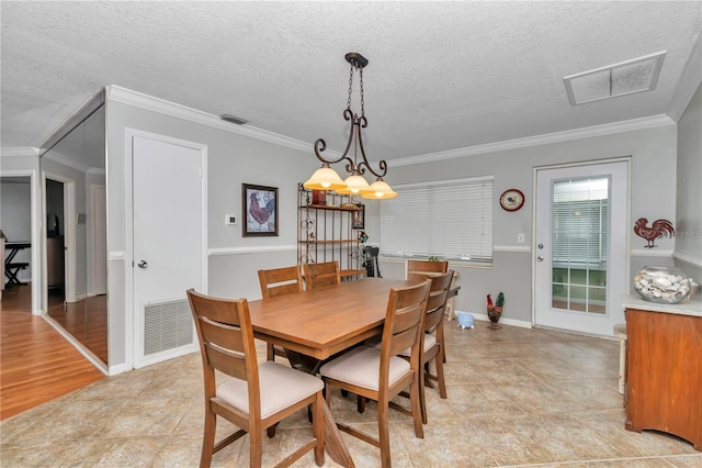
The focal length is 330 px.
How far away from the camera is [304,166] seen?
4395 millimetres

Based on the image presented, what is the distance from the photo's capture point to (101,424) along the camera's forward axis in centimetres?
204

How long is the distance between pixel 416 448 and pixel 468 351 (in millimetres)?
1724

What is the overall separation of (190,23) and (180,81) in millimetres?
838

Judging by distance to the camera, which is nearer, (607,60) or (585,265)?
(607,60)

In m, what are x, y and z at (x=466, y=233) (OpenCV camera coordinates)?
(1.65, -0.01, 4.64)

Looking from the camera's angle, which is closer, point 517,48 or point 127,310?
point 517,48

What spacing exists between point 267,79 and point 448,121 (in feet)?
6.32

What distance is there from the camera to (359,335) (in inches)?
64.1

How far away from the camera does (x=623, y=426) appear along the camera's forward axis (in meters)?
2.03

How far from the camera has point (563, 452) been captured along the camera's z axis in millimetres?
1792

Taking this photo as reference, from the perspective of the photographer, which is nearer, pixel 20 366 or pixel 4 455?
pixel 4 455

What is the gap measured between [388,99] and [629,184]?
2.81 m

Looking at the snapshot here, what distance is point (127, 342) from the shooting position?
280 centimetres

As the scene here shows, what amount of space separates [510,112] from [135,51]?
3156mm

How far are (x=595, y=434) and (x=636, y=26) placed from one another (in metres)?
2.38

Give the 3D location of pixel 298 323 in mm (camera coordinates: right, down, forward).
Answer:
(-265, 455, 1653)

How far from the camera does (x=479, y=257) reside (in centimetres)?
453

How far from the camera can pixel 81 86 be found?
264 cm

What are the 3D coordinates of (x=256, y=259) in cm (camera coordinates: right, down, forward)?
(-111, 30, 381)

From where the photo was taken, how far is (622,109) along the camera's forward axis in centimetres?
310

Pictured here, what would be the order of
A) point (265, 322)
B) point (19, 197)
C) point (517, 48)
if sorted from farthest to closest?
1. point (19, 197)
2. point (517, 48)
3. point (265, 322)

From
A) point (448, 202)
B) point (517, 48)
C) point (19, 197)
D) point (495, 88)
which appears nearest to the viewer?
point (517, 48)
